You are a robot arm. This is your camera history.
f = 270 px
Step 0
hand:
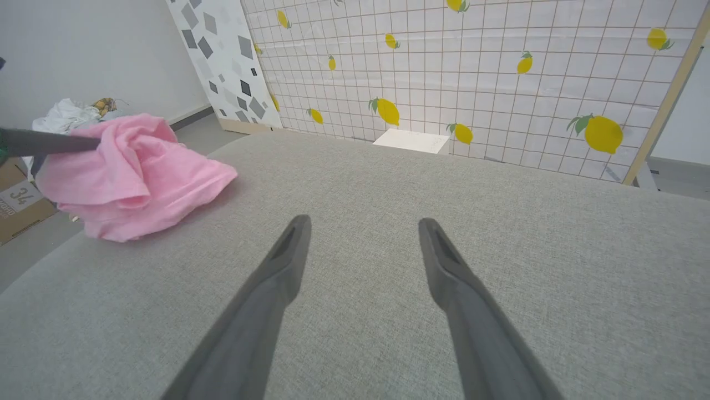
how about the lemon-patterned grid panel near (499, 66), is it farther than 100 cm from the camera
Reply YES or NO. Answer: NO.
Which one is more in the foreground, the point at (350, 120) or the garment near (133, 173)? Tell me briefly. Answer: Looks like the garment near (133, 173).
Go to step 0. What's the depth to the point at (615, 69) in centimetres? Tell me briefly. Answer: Estimated at 51.4 cm.
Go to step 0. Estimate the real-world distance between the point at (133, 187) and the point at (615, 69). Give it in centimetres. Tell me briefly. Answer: About 81.0 cm apart.
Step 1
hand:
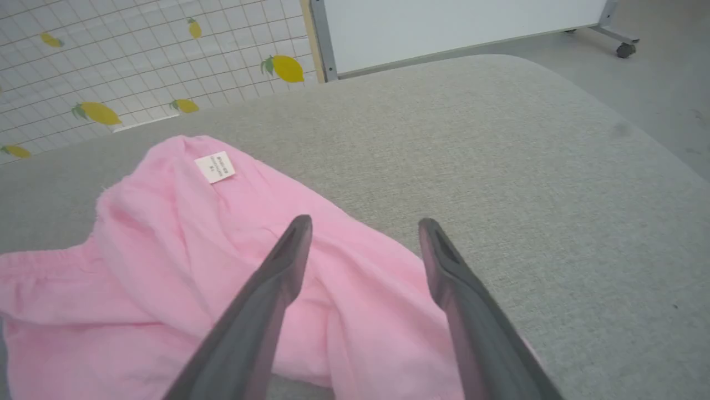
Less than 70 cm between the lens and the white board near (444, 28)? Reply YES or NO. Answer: NO.
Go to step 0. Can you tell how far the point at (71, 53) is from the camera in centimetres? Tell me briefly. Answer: Approximately 121.0 cm.
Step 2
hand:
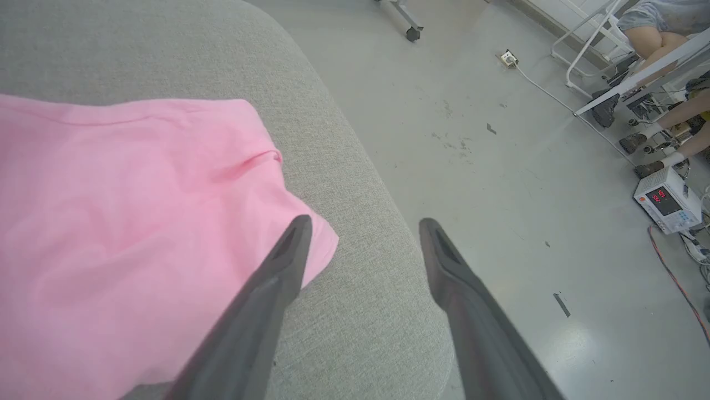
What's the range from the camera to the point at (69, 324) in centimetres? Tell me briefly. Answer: 11.9 cm or so.
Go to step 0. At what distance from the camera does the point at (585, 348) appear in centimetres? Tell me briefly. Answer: Close to 15.2 cm.
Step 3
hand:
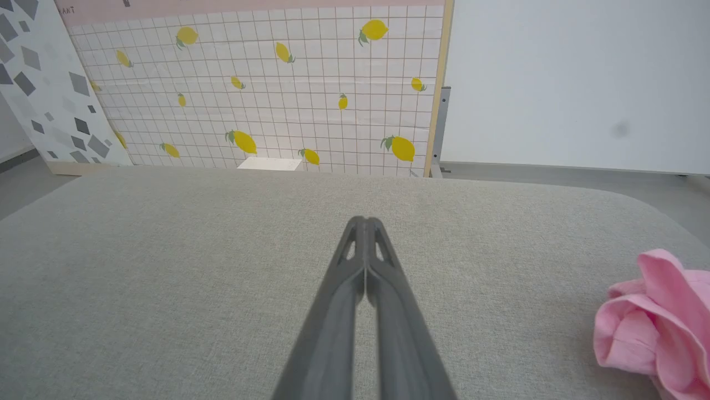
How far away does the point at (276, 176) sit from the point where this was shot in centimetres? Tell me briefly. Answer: 44.5 cm.
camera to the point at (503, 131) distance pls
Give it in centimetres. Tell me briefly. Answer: Roughly 94.9 cm.
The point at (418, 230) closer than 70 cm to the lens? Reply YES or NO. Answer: YES.
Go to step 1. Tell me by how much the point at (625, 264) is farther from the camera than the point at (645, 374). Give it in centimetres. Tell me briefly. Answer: 3.6 cm more distance.
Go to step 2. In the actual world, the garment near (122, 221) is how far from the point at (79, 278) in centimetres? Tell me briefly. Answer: It's about 3.3 cm.
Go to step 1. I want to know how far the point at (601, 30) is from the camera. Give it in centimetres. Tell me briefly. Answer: It's 96.4 cm away.
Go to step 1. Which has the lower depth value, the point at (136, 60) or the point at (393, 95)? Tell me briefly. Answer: Going with the point at (393, 95).
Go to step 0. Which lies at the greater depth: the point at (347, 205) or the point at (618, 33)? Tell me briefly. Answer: It's the point at (618, 33).
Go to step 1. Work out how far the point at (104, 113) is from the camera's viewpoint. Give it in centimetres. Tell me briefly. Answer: The point at (104, 113) sits about 75.3 cm away.
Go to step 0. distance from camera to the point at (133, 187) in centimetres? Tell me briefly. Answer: 25.6 cm, roughly.
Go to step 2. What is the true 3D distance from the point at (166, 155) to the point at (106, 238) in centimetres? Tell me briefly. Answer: 6.1 cm
